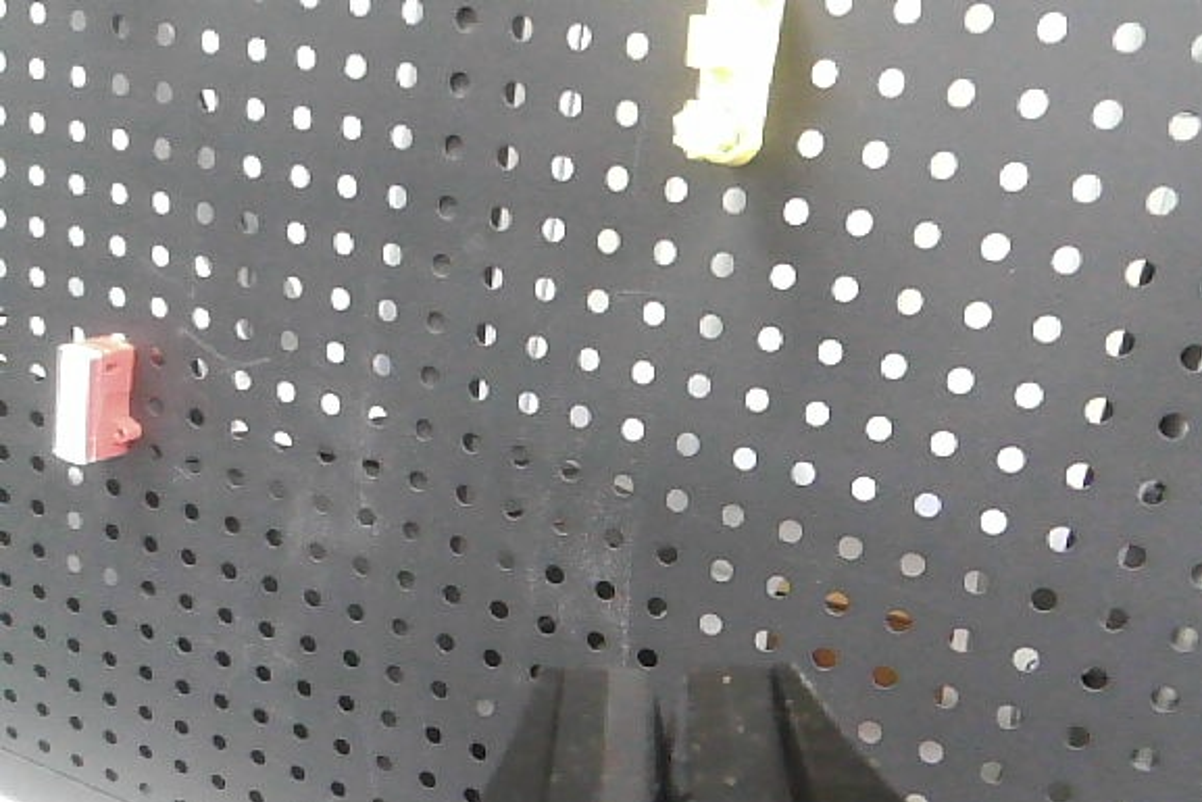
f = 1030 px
(1) What length does the red switch have? (Unit: cm) A rough figure will do.
Solution: ~4 centimetres
(2) How far is the red switch from where the picture was taken? (Unit: cm) A rough figure will do.
Solution: ~32 centimetres
